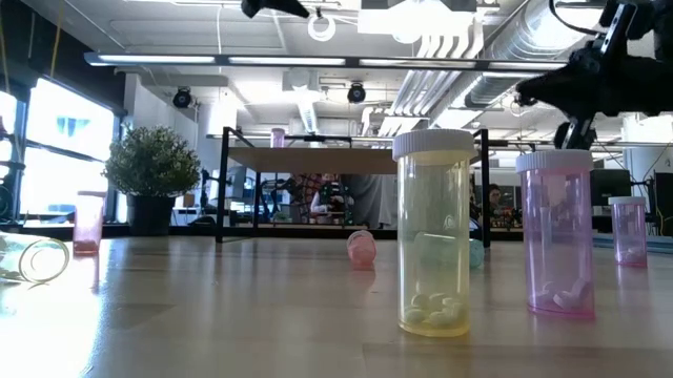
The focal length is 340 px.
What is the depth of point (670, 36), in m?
0.385
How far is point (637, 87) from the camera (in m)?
0.369
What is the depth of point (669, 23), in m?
0.387
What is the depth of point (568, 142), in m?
0.442
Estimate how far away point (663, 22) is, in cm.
39.4
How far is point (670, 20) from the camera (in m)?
0.386
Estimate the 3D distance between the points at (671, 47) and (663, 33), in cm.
2.0
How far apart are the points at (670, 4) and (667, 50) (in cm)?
5.0
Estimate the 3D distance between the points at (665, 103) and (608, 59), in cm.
8.2
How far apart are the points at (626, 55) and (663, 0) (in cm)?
7.7
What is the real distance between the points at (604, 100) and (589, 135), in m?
0.043
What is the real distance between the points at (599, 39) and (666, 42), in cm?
6.3
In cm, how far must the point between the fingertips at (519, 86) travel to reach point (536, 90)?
1.9
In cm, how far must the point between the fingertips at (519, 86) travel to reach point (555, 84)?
3.6
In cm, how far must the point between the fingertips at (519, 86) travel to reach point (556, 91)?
4.1
